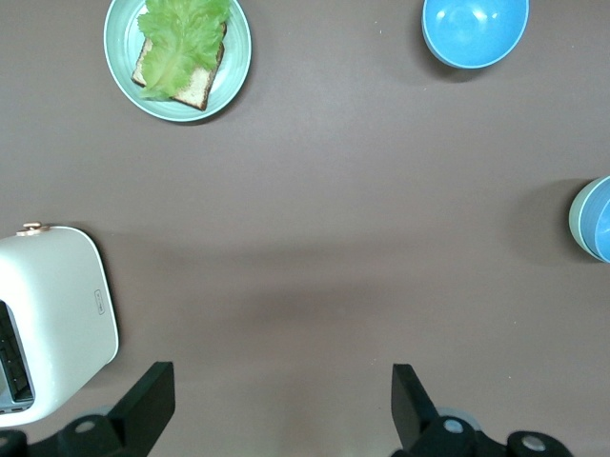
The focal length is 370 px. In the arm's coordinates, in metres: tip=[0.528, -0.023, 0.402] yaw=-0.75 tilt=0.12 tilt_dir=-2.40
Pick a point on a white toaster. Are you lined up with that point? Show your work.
White toaster: pixel (58, 323)
Where the gripper would land: (303, 217)
Offset right in the image ≈ -0.299 m
Offset up in the image ≈ -0.101 m
Image right, in the arm's axes = (cos(yaw), sin(yaw)) = (cos(-0.75), sin(-0.75)) = (0.732, -0.682)
Image up, in the arm's axes = (-sin(yaw), cos(yaw)) = (0.682, 0.732)
Move = offset right × image right + offset up × image up = -0.299 × (0.732, -0.682) + (-0.101) × (0.682, 0.732) = (-0.288, 0.130) m
New position = tip + move = (0.528, -0.023) + (-0.288, 0.130) = (0.240, 0.107) m
Length of the move = √((-0.288)² + 0.130²) = 0.316 m
Lined up (within 0.02 m)? 0.316 ≥ 0.02, so no
